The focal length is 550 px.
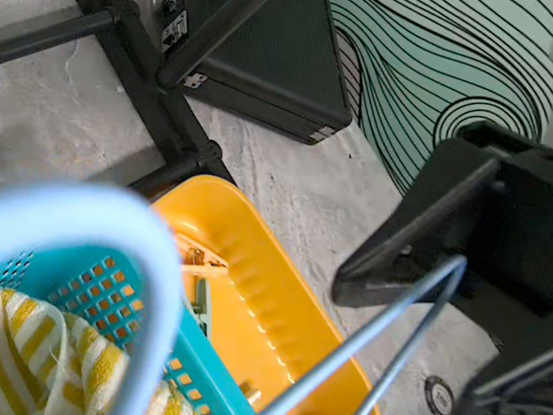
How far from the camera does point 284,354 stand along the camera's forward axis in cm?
54.8

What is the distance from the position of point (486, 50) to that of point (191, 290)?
0.449 meters

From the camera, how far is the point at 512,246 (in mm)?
259

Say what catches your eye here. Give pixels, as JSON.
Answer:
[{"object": "blue wire hanger", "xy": [167, 305]}]

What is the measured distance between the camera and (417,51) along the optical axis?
2.537 feet

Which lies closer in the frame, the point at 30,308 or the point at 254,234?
the point at 30,308

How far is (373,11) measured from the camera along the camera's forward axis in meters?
0.778

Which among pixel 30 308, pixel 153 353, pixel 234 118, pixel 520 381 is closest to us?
pixel 153 353

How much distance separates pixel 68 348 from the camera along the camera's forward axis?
30.1cm

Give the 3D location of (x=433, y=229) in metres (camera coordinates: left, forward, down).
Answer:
(-0.053, 0.242, 0.006)

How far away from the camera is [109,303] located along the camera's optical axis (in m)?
0.378

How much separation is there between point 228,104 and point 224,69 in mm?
54

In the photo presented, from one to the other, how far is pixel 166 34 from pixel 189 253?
212 mm

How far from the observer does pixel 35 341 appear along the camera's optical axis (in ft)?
1.032

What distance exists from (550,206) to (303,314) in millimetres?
305

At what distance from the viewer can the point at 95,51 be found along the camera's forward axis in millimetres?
519

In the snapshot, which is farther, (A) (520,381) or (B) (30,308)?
(B) (30,308)

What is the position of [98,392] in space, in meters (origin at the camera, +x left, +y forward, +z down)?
(0.089, 0.280, 0.089)
